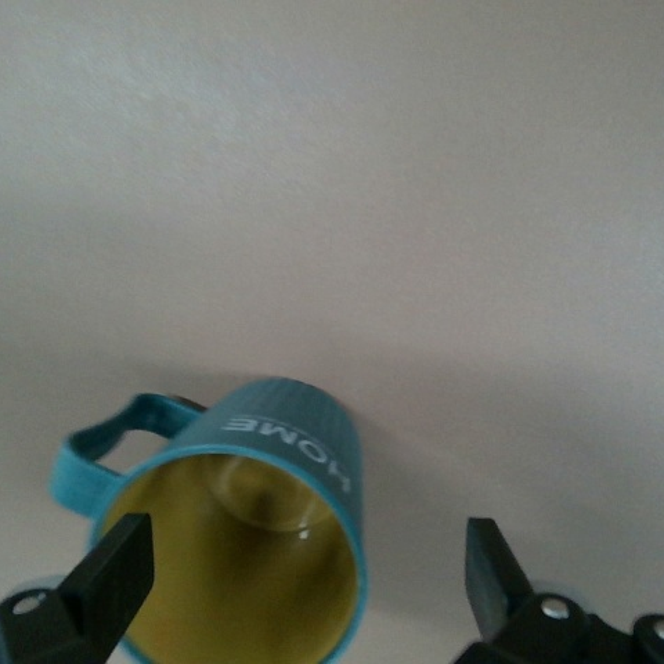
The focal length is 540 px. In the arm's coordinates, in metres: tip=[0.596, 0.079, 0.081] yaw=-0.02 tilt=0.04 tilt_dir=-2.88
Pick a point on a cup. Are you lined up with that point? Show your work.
Cup: at (249, 491)
Going straight down, the gripper lands at: (331, 440)
Offset right in the picture ≈ -0.040 m
Offset up in the picture ≈ -0.025 m
Picture right, in the arm's axes = (cos(yaw), sin(yaw)) = (cos(-0.02), sin(-0.02)) = (1.000, -0.020)
Picture up, in the arm's axes = (-sin(yaw), cos(yaw)) = (0.020, 1.000)
Move = offset right · picture right + offset up · picture up = -0.040 · (1.000, -0.020) + (-0.025) · (0.020, 1.000) = (-0.041, -0.024) m
Goal = tip + move = (0.596, 0.079) + (-0.041, -0.024) = (0.555, 0.055) m
Length of the move = √((-0.041)² + (-0.024)²) = 0.048 m
Lined up (within 0.02 m)? 0.048 ≥ 0.02, so no
